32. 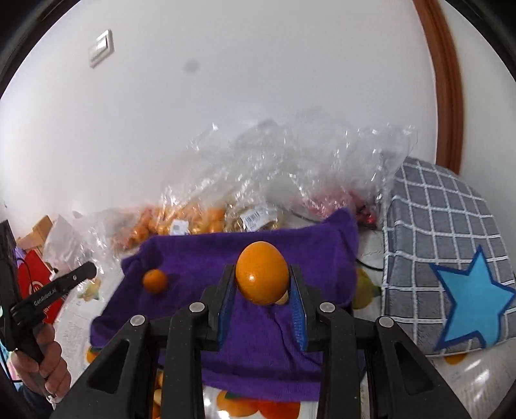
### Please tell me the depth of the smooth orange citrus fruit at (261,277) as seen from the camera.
Approximately 10.3 cm.

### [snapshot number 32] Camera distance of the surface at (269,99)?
Approximately 33.7 cm.

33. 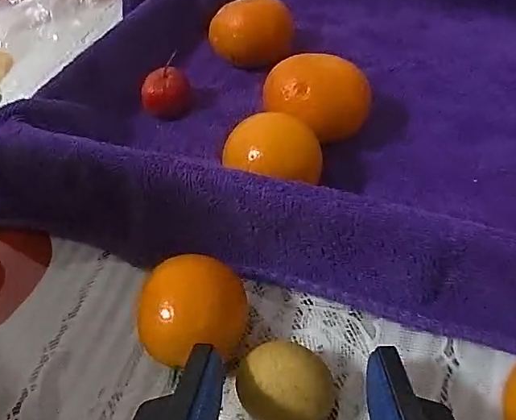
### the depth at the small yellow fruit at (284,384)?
Approximately 11.3 cm.

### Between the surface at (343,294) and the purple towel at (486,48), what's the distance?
Approximately 16.7 cm.

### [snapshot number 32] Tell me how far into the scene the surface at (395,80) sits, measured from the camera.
Approximately 27.8 cm.

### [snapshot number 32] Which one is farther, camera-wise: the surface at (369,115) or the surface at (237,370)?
The surface at (369,115).

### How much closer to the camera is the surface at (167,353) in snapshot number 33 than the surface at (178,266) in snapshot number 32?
18.4 cm.

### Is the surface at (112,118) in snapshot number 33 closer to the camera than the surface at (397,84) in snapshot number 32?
Yes.

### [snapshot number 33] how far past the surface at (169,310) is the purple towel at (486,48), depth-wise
Approximately 10.0 cm.

